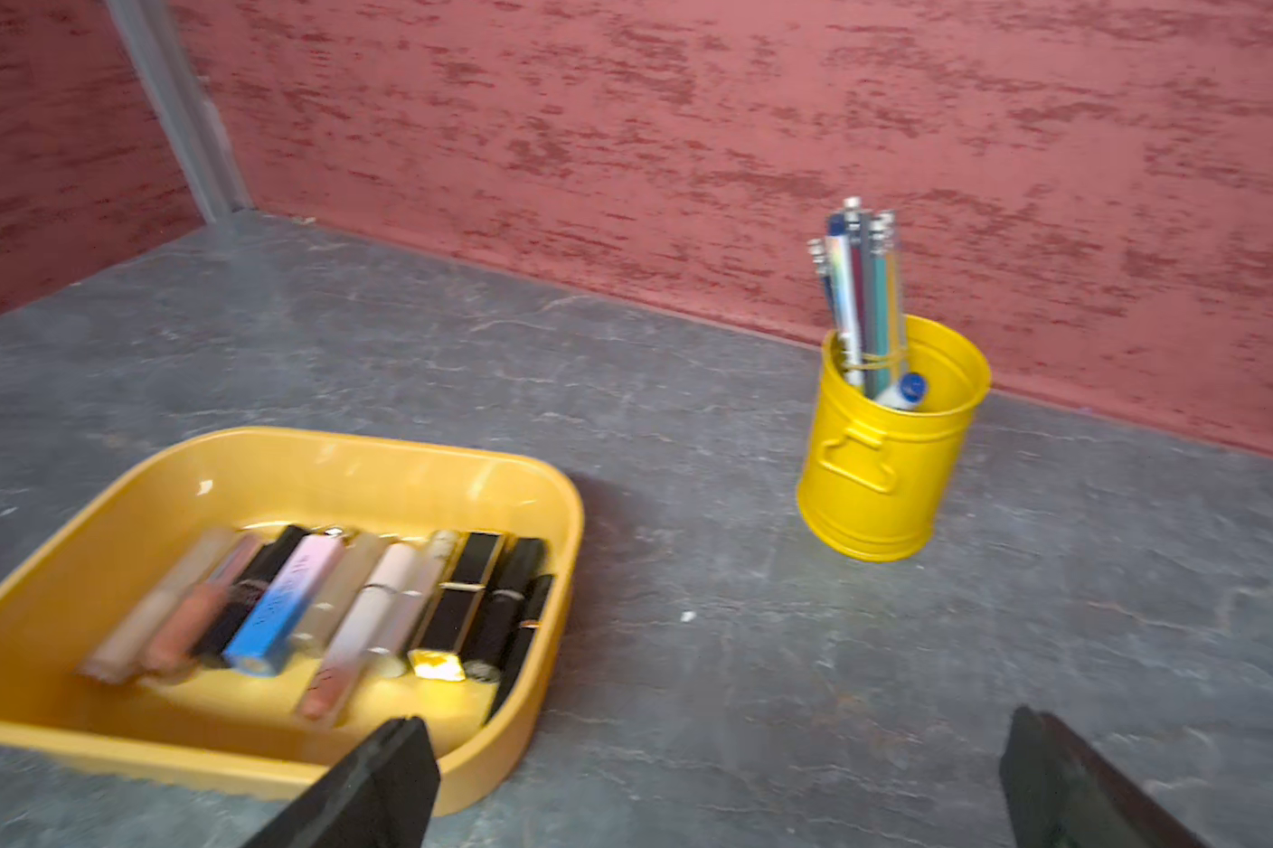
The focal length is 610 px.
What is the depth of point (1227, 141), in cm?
41.0
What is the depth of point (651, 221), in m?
0.579
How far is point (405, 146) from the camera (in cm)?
62.3
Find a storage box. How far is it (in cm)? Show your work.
Position in the image: (213, 730)
Opposite edges: (4, 580), (556, 646)
Apparent span = √((556 − 4)² + (646 − 580)²) = 556 px
Actual span ≈ 25.3 cm
Distance from the camera = focal length × actual span / apparent span = 610 × 25.3 / 556 = 27.8 cm
